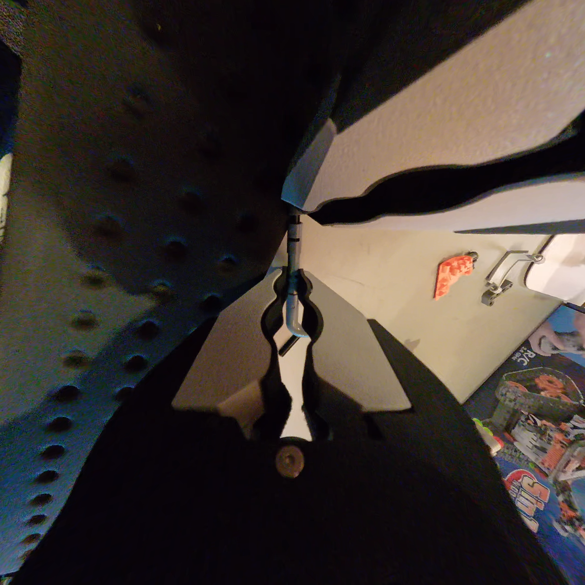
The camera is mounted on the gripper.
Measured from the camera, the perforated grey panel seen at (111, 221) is 9.3 cm away.
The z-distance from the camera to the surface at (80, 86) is 7.4 cm.
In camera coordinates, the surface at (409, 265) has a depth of 19.4 cm.
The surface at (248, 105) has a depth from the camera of 9.2 cm.
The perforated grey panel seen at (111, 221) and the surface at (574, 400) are 49.0 cm apart.
